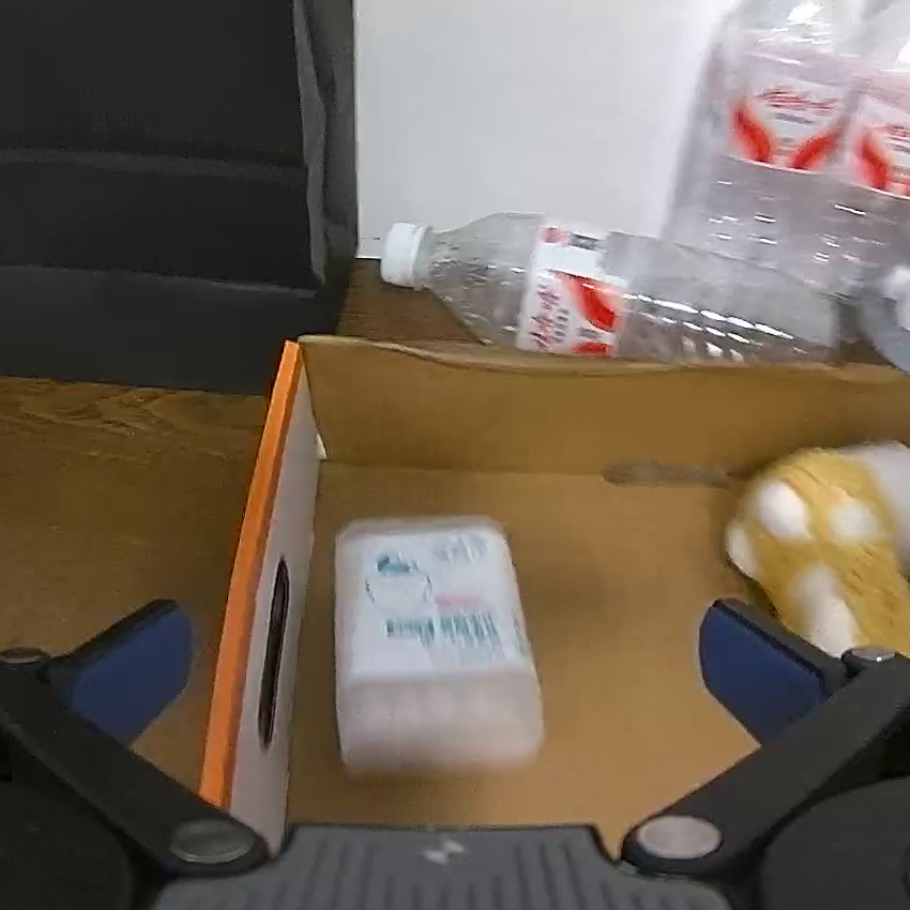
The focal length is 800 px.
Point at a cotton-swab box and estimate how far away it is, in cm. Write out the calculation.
Pixel: (437, 636)
Edges: (334, 649), (528, 639)
Size in the image = sqrt((528 - 334)**2 + (649 - 639)**2) = 194 px
True size ~ 6.3 cm
Depth = focal length * true size / size in the image = 800 * 6.3 / 194 = 26.0 cm
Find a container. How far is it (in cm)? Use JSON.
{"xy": [667, 379], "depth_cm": 30.9}
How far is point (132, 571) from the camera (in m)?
0.307
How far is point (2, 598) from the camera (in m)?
0.292
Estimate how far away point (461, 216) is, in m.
0.448
